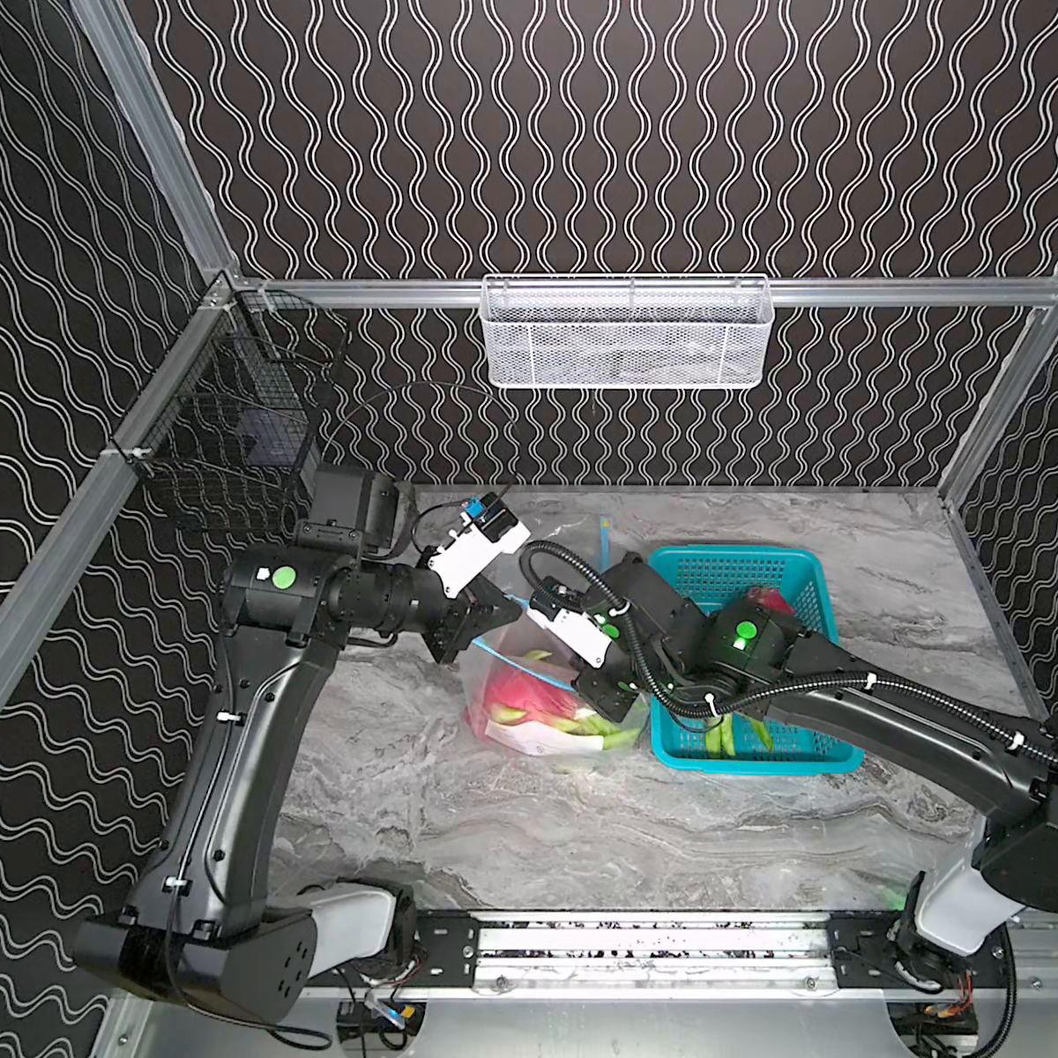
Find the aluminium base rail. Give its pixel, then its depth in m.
(573, 956), 0.771 m
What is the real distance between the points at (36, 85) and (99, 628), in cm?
53.9
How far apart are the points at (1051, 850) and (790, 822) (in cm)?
47.9
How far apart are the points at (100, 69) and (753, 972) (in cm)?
124.4
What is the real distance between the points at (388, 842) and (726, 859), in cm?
43.0
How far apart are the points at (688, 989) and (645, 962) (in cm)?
5.5
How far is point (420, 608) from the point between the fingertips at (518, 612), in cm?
12.7
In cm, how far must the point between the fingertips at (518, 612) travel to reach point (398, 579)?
14.8
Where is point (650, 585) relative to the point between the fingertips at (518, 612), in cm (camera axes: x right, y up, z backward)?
12.3, 3.2, 14.0
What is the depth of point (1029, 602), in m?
1.04
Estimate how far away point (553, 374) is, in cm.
91.5
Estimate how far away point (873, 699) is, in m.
0.47
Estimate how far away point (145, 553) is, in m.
0.79
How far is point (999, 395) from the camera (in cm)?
107.8
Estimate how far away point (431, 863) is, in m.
0.83
